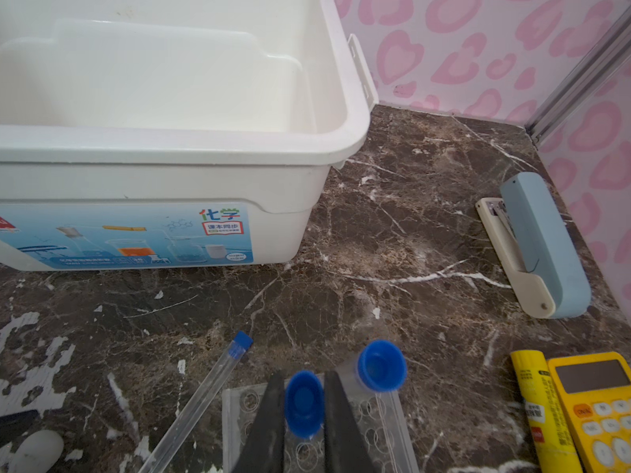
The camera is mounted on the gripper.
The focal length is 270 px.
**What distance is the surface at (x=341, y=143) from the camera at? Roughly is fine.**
About 5 in.

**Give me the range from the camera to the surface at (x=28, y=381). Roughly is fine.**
About 8 in.

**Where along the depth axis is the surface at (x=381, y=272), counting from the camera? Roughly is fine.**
About 12 in.

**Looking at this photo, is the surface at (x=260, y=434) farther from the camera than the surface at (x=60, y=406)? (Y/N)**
N.

